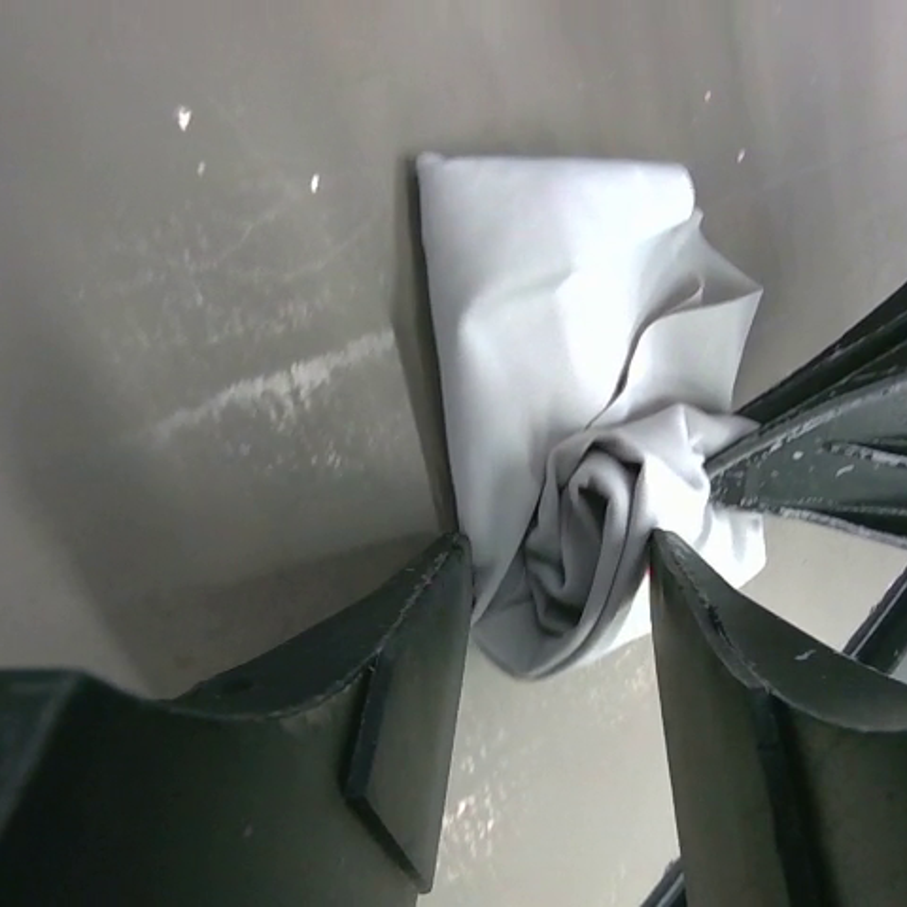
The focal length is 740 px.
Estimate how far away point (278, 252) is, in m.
0.12
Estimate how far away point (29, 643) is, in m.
0.10
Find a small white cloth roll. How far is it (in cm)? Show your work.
Pixel: (592, 320)
Endpoints: (579, 158), (635, 637)
Apparent span = √((635 - 579)² + (637 - 158)²) = 482 px
Physical span ≈ 10.0 cm
Distance = focal length × physical span / apparent span = 740 × 10.0 / 482 = 15.4 cm
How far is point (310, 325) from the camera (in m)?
0.12
